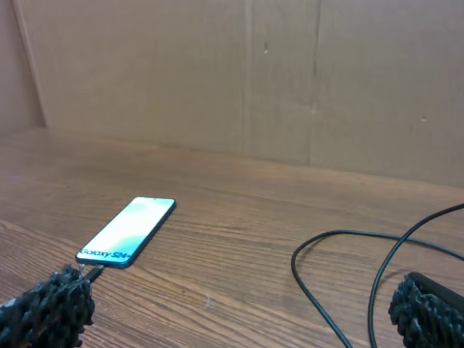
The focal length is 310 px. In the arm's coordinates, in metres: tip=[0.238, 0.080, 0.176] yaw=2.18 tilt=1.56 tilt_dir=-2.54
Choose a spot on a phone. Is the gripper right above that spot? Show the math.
Phone: at (113, 249)
Spot straight below the gripper: below the image
Offset right in the image ≈ -0.178 m
Offset up in the image ≈ 0.248 m
Image right, in the arm's axes = (cos(yaw), sin(yaw)) = (cos(2.18), sin(2.18)) = (-0.572, 0.820)
Image up, in the arm's axes = (-sin(yaw), cos(yaw)) = (-0.820, -0.572)
Move = offset right × image right + offset up × image up = -0.178 × (-0.572, 0.820) + 0.248 × (-0.820, -0.572) = (-0.102, -0.288) m
Target = tip + move = (0.238, 0.080) + (-0.102, -0.288) = (0.136, -0.208) m
Length of the move = √((-0.102)² + (-0.288)²) = 0.306 m
Lined up (within 0.02 m)? 0.306 ≥ 0.02, so no
